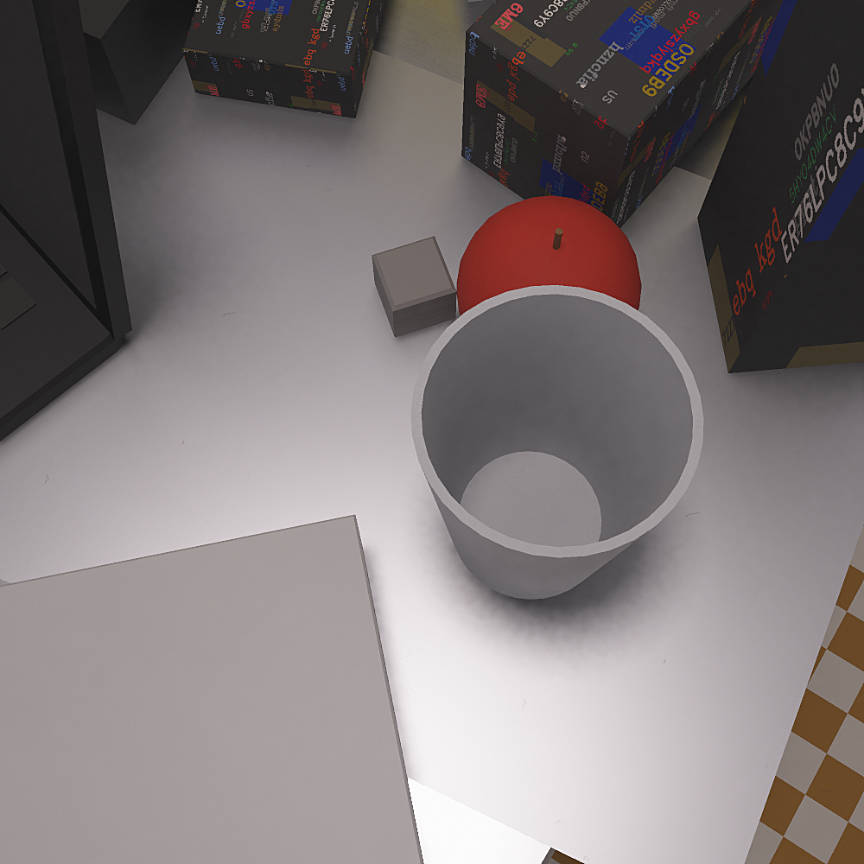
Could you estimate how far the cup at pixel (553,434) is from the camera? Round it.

Roughly 42 cm

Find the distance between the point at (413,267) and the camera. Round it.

Roughly 44 cm

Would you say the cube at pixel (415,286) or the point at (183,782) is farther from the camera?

The cube at pixel (415,286)

